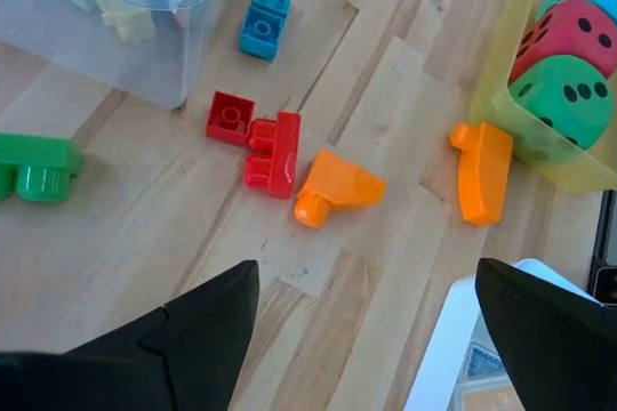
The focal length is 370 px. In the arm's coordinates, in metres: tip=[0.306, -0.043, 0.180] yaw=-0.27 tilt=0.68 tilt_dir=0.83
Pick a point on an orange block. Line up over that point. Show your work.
Orange block: at (485, 143)
Where the gripper would land: (264, 291)
Error right in the image ≈ 0.201 m
Error up in the image ≈ 0.142 m
Image right, in the arm's axes = (cos(yaw), sin(yaw)) = (cos(-0.27), sin(-0.27)) = (0.964, -0.267)
Image up, in the arm's axes = (-sin(yaw), cos(yaw)) = (0.267, 0.964)
Move = error right · image right + error up · image up = 0.201 · (0.964, -0.267) + 0.142 · (0.267, 0.964) = (0.232, 0.083) m
Goal = tip + move = (0.306, -0.043) + (0.232, 0.083) = (0.538, 0.040) m
Distance to move = √(0.232² + 0.083²) = 0.246 m
Lined up to begin with (within 0.02 m)? 0.246 ≥ 0.02, so no
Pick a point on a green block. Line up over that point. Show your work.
Green block: at (34, 161)
Where the gripper would land: (264, 291)
Error right in the image ≈ -0.153 m
Error up in the image ≈ 0.077 m
Image right, in the arm's axes = (cos(yaw), sin(yaw)) = (cos(-0.27), sin(-0.27)) = (0.964, -0.267)
Image up, in the arm's axes = (-sin(yaw), cos(yaw)) = (0.267, 0.964)
Move = error right · image right + error up · image up = -0.153 · (0.964, -0.267) + 0.077 · (0.267, 0.964) = (-0.127, 0.115) m
Goal = tip + move = (0.306, -0.043) + (-0.127, 0.115) = (0.179, 0.072) m
Distance to move = √((-0.127)² + 0.115²) = 0.171 m
Lined up to begin with (within 0.02 m)? 0.171 ≥ 0.02, so no
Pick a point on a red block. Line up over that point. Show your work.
Red block: at (233, 109)
Where the gripper would land: (264, 291)
Error right in the image ≈ -0.034 m
Error up in the image ≈ 0.139 m
Image right, in the arm's axes = (cos(yaw), sin(yaw)) = (cos(-0.27), sin(-0.27)) = (0.964, -0.267)
Image up, in the arm's axes = (-sin(yaw), cos(yaw)) = (0.267, 0.964)
Move = error right · image right + error up · image up = -0.034 · (0.964, -0.267) + 0.139 · (0.267, 0.964) = (0.004, 0.143) m
Goal = tip + move = (0.306, -0.043) + (0.004, 0.143) = (0.310, 0.100) m
Distance to move = √(0.004² + 0.143²) = 0.143 m
Lined up to begin with (within 0.02 m)? 0.143 ≥ 0.02, so no
